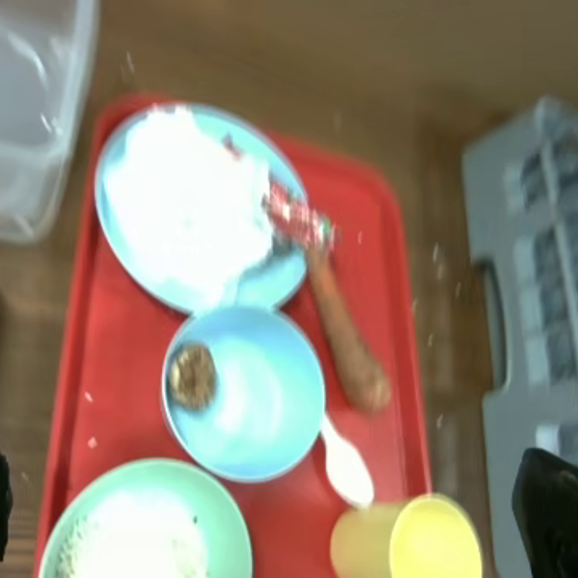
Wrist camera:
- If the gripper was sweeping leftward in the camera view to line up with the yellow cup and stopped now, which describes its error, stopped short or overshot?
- overshot
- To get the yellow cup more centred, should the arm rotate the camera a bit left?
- no
